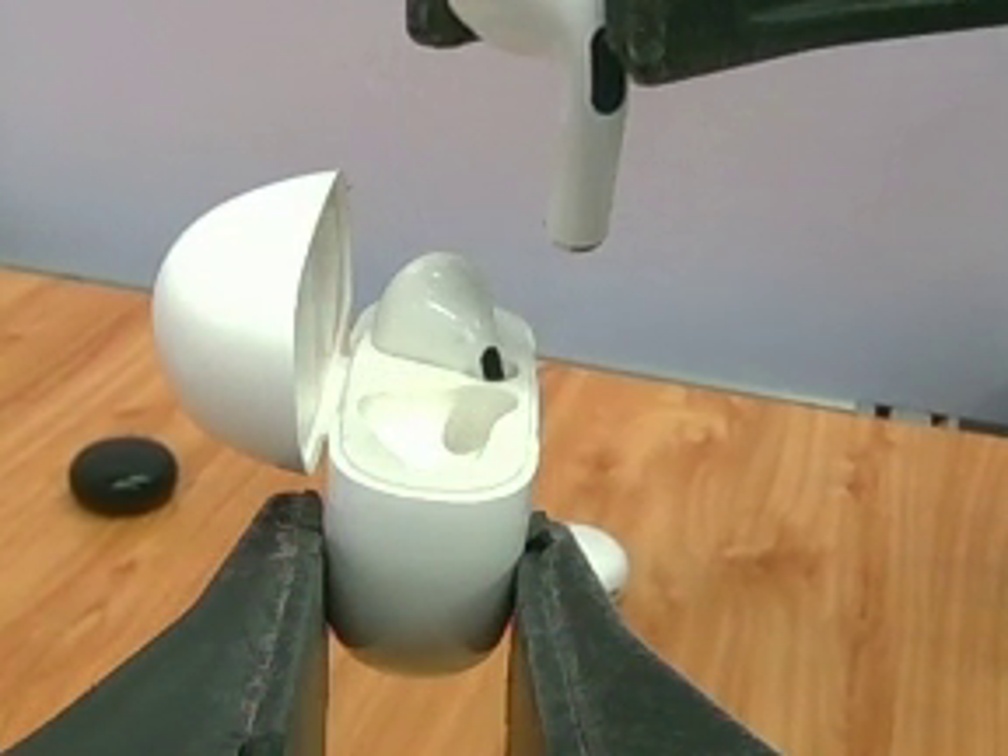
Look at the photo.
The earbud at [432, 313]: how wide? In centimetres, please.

1.1

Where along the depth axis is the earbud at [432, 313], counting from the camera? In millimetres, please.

133

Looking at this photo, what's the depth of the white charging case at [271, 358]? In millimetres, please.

124

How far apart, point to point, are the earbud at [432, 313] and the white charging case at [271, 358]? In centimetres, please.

1.8

